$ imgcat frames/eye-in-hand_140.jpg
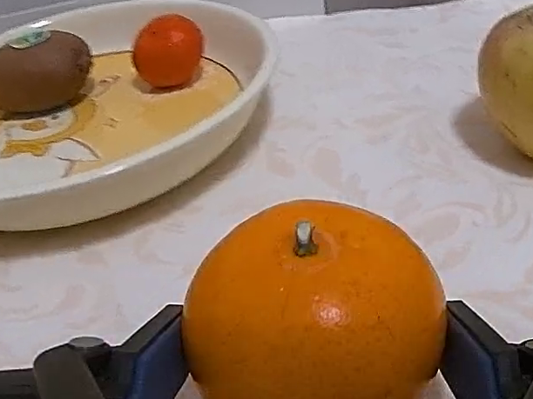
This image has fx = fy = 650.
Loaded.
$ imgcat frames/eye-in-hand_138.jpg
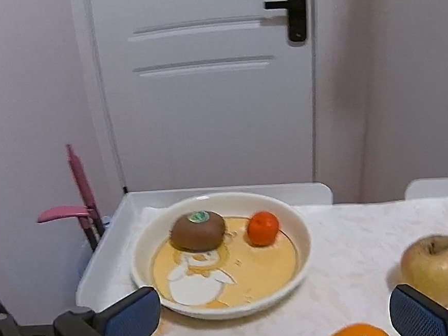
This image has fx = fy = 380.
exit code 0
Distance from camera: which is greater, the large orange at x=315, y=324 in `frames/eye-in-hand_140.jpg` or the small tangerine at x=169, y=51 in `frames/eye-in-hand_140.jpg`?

The more distant is the small tangerine.

